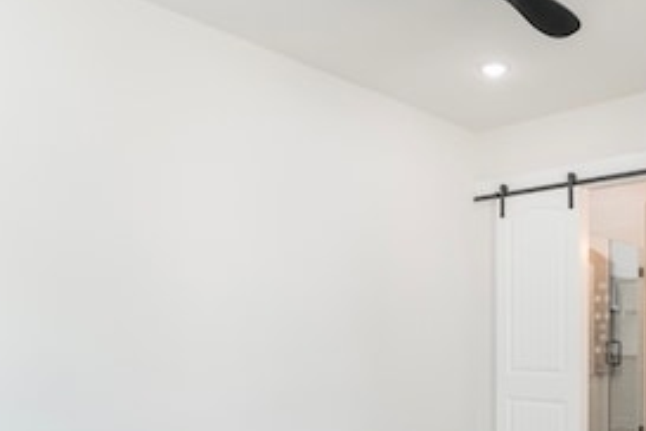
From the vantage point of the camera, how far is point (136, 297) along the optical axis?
11.3 feet

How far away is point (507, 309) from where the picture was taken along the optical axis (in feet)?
16.0

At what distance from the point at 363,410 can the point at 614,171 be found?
7.99ft

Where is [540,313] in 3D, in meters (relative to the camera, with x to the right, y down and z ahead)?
(1.66, 0.74, 4.63)

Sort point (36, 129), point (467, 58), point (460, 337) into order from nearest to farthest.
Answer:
point (36, 129) < point (467, 58) < point (460, 337)

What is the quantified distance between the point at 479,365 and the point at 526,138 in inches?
73.2

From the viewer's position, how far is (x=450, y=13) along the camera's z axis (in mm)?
3461

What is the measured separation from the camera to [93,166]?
3437 millimetres

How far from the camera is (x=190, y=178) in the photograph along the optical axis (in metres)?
3.73

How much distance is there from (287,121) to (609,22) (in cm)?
195

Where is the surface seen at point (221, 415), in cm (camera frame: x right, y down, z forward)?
(-55, 112, 360)

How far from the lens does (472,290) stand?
5095mm

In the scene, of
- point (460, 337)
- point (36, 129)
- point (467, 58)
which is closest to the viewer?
point (36, 129)

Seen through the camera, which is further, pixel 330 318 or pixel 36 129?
pixel 330 318

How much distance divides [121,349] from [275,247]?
107cm

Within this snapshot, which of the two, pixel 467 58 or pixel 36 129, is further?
pixel 467 58

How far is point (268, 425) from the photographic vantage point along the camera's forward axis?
3759mm

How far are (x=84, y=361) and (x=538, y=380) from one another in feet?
10.1

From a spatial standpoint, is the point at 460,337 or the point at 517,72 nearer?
the point at 517,72

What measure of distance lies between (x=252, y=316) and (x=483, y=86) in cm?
218

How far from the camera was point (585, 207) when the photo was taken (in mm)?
4604

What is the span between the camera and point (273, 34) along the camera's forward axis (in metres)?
3.96

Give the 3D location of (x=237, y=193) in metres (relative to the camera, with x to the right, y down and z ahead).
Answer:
(-0.45, -0.10, 3.90)
